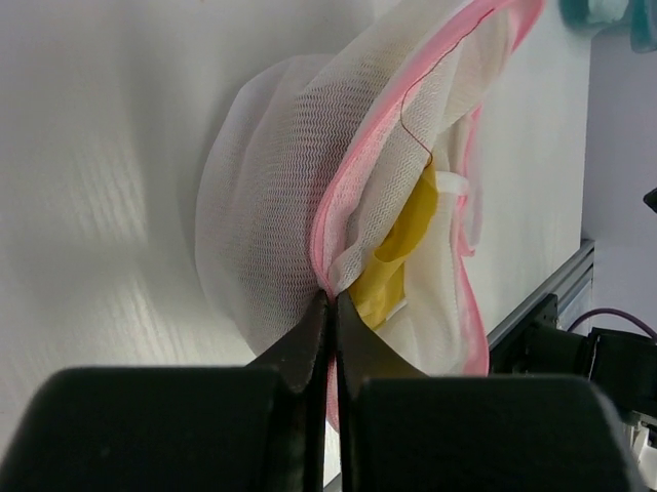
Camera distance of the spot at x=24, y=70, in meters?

0.136 meters

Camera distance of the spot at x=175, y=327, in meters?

0.187 meters

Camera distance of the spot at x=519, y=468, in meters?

0.030 meters

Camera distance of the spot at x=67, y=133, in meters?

0.147 meters

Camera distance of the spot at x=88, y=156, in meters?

0.153 meters

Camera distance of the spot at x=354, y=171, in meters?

0.131 meters

